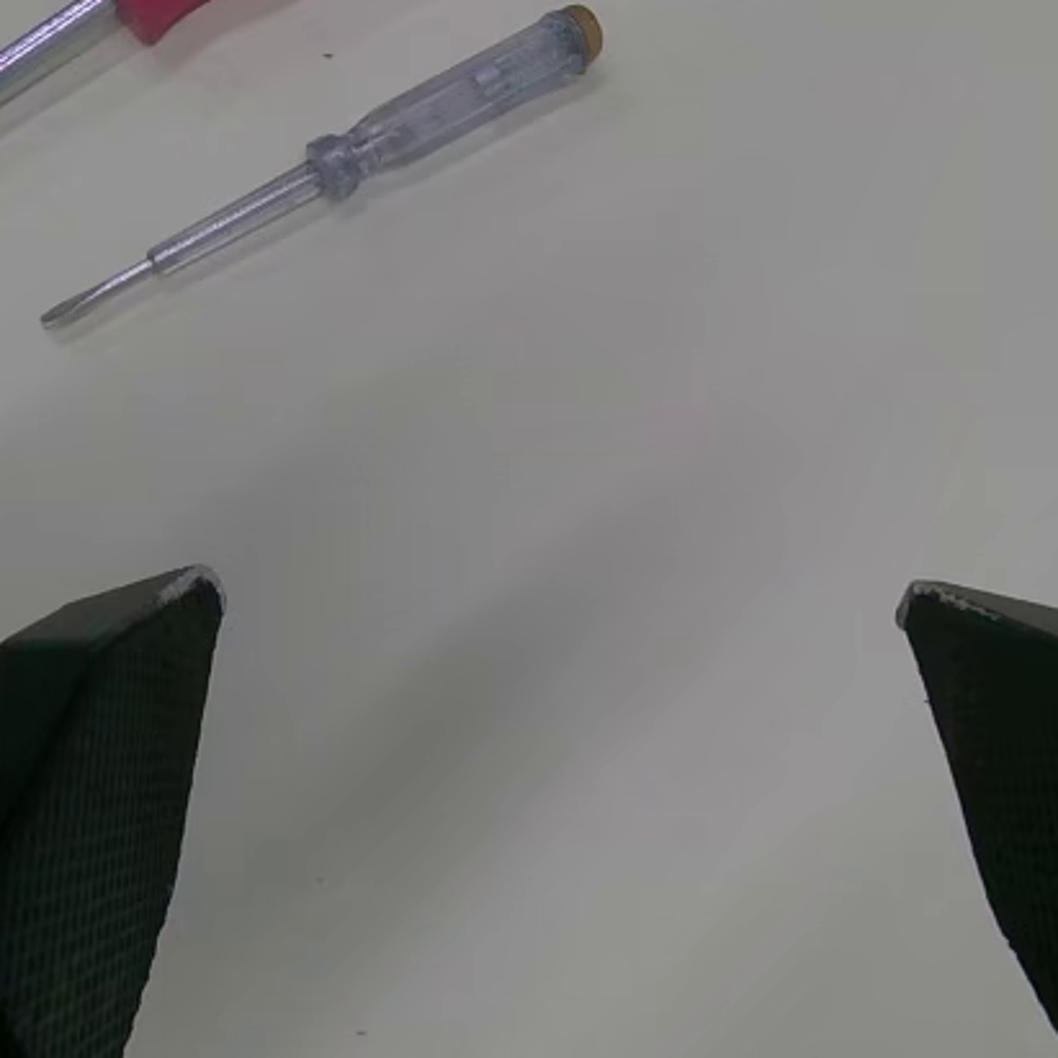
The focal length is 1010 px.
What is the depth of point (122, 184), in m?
0.20
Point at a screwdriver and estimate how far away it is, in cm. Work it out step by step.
Pixel: (552, 52)
Edge pixels: (45, 326), (597, 26)
Size in pixels = sqrt((597 - 45)^2 + (326 - 26)^2) = 628 px
Actual size: about 13.1 cm
Depth = focal length * actual size / size in pixels = 1010 * 13.1 / 628 = 21.1 cm
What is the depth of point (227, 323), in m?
0.20
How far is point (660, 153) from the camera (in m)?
0.23
